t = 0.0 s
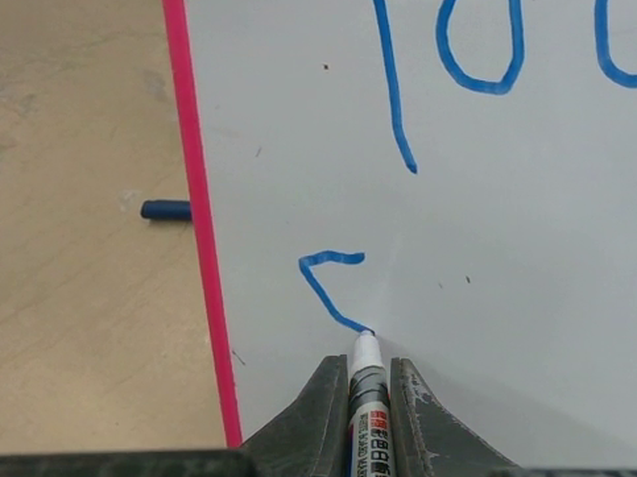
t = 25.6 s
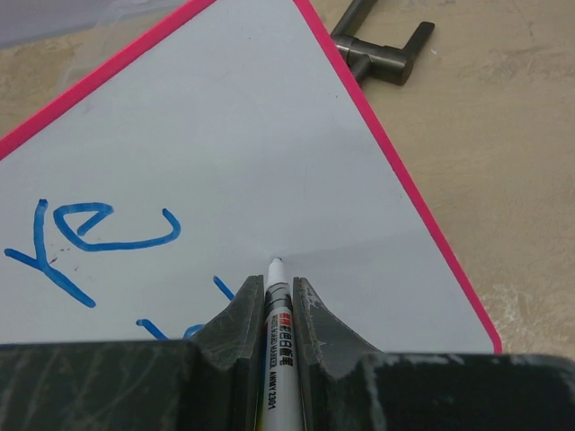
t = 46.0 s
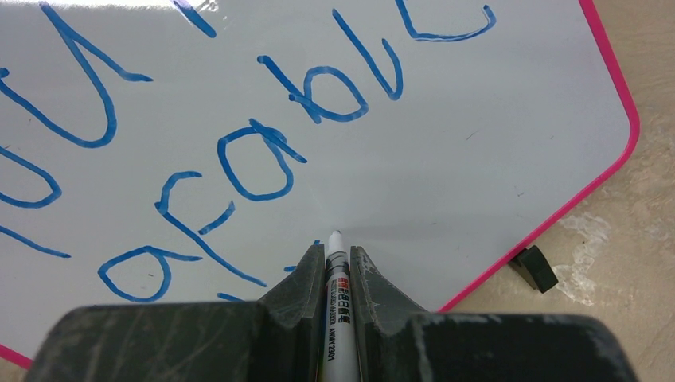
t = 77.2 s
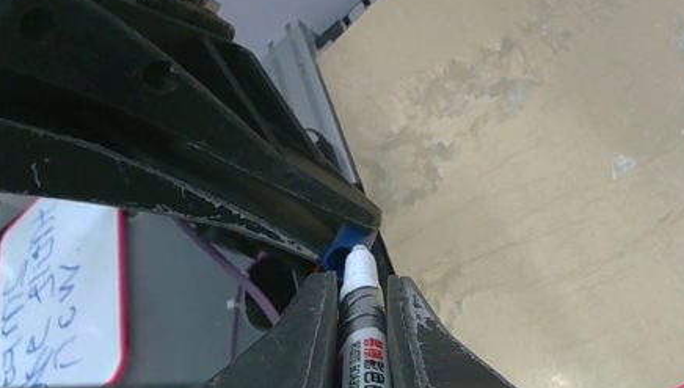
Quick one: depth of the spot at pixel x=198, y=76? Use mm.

213 millimeters

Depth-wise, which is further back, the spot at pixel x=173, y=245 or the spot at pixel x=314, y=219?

the spot at pixel x=173, y=245

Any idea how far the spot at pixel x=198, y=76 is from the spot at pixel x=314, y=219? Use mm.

57 millimeters

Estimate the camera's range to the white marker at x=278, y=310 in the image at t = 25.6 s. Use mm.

116 millimeters

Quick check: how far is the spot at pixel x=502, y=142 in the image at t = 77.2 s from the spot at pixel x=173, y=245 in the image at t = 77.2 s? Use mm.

397 millimeters

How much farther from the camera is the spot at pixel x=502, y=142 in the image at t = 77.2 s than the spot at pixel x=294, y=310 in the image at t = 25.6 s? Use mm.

381 millimeters

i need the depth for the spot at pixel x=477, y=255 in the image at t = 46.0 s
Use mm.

212 millimeters

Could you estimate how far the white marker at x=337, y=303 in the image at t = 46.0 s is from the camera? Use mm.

101 millimeters

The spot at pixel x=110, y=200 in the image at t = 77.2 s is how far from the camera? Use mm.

185 millimeters

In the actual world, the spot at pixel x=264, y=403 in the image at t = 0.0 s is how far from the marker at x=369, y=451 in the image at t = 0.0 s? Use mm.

107 millimeters

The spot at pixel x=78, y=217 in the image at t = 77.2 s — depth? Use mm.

917 millimeters

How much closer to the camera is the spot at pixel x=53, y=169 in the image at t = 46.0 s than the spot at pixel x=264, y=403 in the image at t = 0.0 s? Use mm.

53 millimeters

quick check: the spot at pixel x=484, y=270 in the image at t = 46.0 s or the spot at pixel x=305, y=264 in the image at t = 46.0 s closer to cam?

the spot at pixel x=305, y=264 in the image at t = 46.0 s

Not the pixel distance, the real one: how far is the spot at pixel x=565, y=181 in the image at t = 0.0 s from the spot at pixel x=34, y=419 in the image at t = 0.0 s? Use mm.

295 millimeters

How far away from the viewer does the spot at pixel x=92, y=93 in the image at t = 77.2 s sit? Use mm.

167 millimeters

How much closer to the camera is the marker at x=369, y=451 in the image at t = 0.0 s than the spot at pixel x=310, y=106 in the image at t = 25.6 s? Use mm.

75 millimeters

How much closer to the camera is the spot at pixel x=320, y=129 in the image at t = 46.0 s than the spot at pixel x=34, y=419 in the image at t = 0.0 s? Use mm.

151 millimeters

